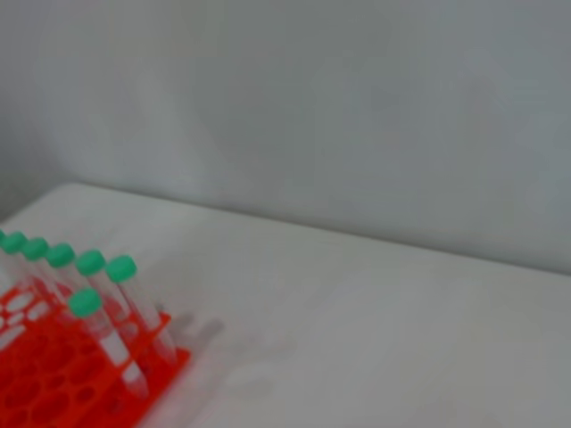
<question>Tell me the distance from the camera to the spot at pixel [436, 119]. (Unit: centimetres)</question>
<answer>44.7</answer>
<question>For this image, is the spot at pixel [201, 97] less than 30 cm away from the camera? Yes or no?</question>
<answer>No</answer>
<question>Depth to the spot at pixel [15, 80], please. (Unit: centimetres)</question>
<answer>74.4</answer>
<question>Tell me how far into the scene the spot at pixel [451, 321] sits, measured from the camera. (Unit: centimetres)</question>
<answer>43.6</answer>
